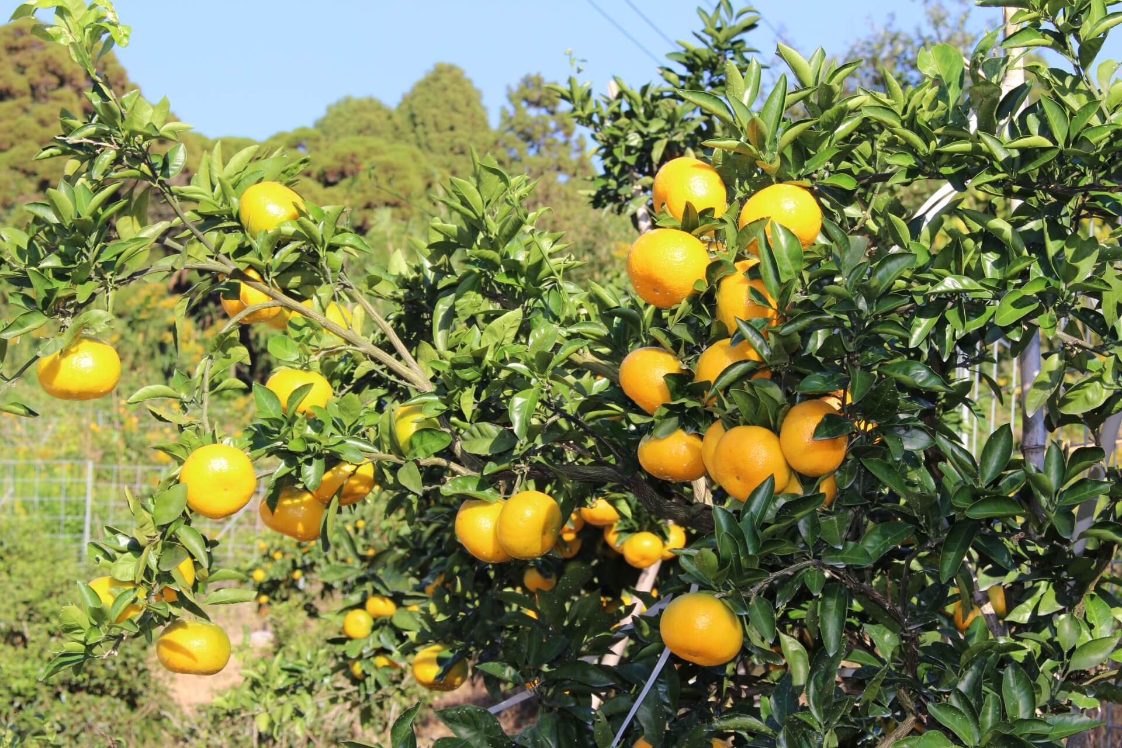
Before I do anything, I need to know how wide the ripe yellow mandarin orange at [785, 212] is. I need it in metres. 0.07 m
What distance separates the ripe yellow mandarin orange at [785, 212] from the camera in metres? 1.33 m
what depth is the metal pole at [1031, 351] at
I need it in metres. 1.68 m
